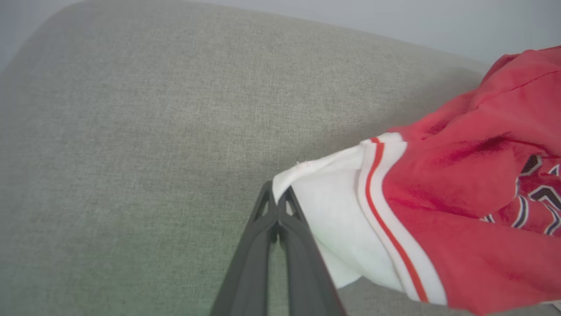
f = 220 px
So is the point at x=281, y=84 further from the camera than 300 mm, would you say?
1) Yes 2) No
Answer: 2
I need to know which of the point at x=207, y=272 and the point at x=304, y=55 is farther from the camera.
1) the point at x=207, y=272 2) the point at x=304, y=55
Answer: 2
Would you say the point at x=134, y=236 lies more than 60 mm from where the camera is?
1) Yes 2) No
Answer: 1
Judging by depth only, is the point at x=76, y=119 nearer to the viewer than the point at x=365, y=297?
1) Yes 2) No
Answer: 2
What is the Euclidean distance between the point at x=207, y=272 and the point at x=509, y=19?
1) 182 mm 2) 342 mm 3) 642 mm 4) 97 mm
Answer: 3
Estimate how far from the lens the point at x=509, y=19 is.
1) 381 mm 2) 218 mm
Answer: 1
